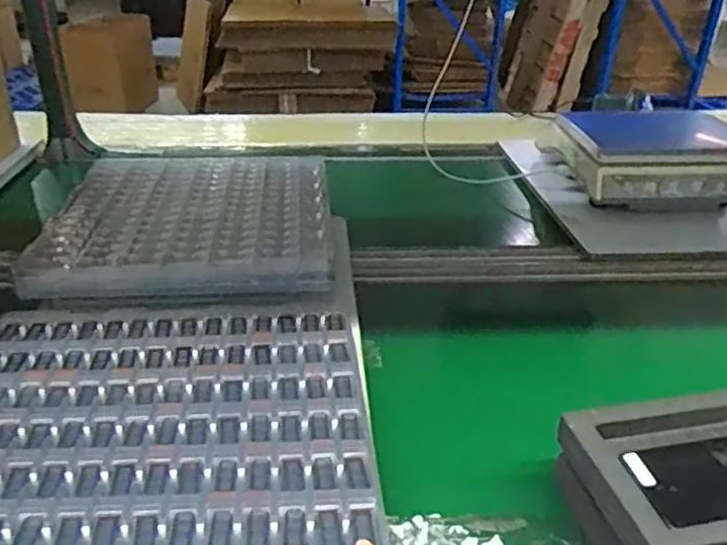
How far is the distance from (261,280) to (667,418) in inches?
18.55

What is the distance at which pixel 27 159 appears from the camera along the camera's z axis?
1321 mm

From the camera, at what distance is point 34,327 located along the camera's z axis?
72.1 centimetres

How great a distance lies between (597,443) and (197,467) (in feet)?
1.082

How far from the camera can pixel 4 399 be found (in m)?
0.610

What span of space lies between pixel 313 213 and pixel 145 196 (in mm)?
274

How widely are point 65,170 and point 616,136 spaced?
3.916 ft

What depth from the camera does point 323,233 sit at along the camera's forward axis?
0.857m

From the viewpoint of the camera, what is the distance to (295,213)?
3.013 feet

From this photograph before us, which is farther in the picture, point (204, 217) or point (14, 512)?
point (204, 217)

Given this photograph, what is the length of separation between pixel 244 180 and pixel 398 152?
45.4cm

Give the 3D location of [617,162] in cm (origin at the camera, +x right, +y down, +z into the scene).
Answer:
(40.8, -17.6, 104.6)

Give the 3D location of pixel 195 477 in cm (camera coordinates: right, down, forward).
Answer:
(-14.0, 17.1, 53.3)

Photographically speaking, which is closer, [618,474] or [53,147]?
[618,474]

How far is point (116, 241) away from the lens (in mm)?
875

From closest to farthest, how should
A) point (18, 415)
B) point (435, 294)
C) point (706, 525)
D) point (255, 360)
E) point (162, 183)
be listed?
point (706, 525), point (18, 415), point (255, 360), point (162, 183), point (435, 294)

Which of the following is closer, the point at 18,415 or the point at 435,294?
the point at 18,415

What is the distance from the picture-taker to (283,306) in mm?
810

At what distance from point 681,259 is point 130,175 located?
87.2cm

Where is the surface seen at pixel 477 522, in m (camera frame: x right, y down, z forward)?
(0.098, 0.216, 0.559)

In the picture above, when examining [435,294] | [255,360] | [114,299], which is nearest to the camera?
[255,360]

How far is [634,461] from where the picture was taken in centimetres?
51.2

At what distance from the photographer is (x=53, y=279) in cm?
79.7
